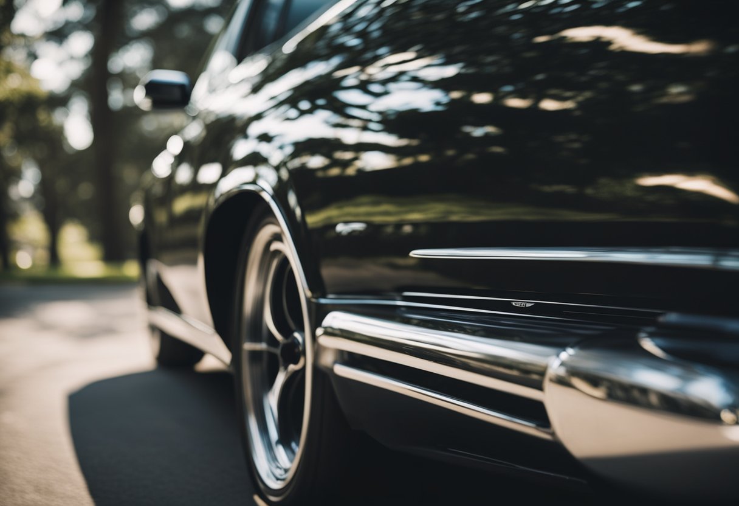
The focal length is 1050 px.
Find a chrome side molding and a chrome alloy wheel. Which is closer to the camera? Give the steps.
Chrome side molding: at (440, 353), depth ≈ 151.1 cm
Chrome alloy wheel: at (276, 359), depth ≈ 207.8 cm
Depths: 151.1 < 207.8
Answer: chrome side molding
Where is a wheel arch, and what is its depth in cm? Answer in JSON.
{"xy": [231, 245], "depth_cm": 218.8}
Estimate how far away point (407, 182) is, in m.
1.618
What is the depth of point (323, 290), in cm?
176.5
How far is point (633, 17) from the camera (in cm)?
139.1
